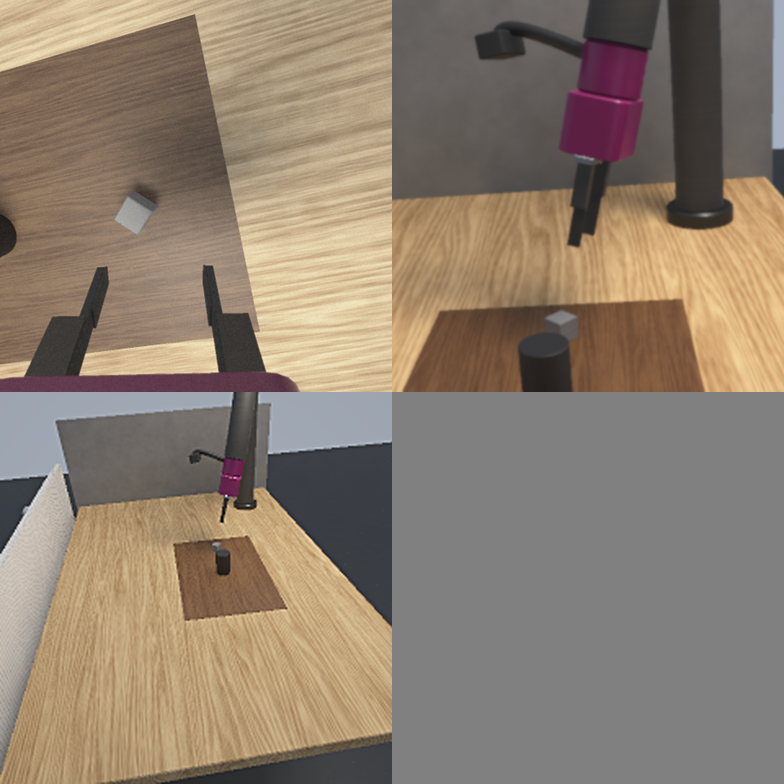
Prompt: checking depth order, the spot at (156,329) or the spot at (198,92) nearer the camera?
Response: the spot at (198,92)

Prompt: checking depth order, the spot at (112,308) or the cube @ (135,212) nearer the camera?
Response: the cube @ (135,212)

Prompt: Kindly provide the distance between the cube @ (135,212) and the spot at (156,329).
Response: 112 mm

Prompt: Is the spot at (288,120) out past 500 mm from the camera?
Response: no

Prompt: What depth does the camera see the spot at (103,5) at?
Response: 242 mm

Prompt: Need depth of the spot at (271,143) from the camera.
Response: 249 mm

